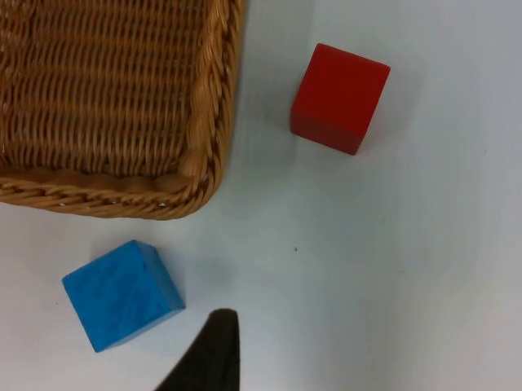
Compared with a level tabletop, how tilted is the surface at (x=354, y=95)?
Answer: 1 deg
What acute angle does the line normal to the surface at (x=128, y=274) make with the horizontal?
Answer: 89 deg
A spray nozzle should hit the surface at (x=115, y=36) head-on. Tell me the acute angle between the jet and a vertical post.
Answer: 3 deg
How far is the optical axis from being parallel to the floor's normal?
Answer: 12 deg
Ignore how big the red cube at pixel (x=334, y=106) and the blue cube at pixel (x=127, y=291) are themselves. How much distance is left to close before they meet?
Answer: 12.2 centimeters
